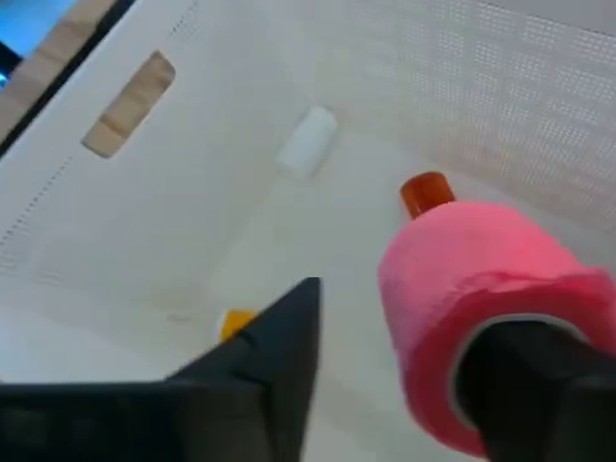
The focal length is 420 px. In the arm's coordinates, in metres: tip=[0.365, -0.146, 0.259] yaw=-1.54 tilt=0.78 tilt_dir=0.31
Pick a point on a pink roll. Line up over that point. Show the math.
Pink roll: at (497, 308)
Where the gripper would land: (451, 369)
Offset right in the image: about 0.024 m
Offset up in the image: about -0.007 m, after correcting for the viewing angle (in raw pixels, the point is above the landing spot)
Image right, in the arm's axes = (cos(yaw), sin(yaw)) = (cos(-1.54), sin(-1.54)) = (0.031, -1.000)
Image up, in the arm's axes = (-sin(yaw), cos(yaw)) = (1.000, 0.031)
Move = offset right * image right + offset up * image up = 0.024 * (0.031, -1.000) + (-0.007) * (1.000, 0.031) = (-0.006, -0.024) m
New position = tip + move = (0.365, -0.146) + (-0.006, -0.024) = (0.359, -0.170) m
Distance to move = sqrt((-0.006)^2 + (-0.024)^2) = 0.025 m
Lined up already (within 0.02 m)? 0.025 >= 0.02, so no
